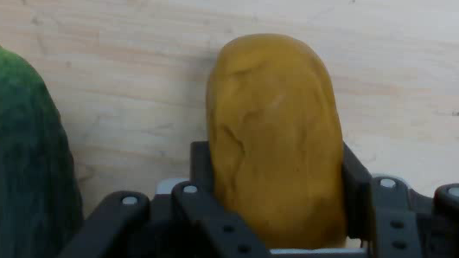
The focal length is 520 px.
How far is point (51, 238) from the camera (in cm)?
18.7
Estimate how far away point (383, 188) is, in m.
0.142
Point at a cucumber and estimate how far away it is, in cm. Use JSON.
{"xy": [28, 204], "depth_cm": 18.9}
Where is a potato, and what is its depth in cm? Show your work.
Position in the image: (273, 122)
Opposite edges: (210, 147), (342, 136)
Apparent span = sqrt((342 - 210)^2 + (147 - 136)^2) = 132 px
True span ≈ 4.3 cm
Depth = focal length * true span / apparent span = 520 * 4.3 / 132 = 16.9 cm
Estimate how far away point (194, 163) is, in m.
0.172
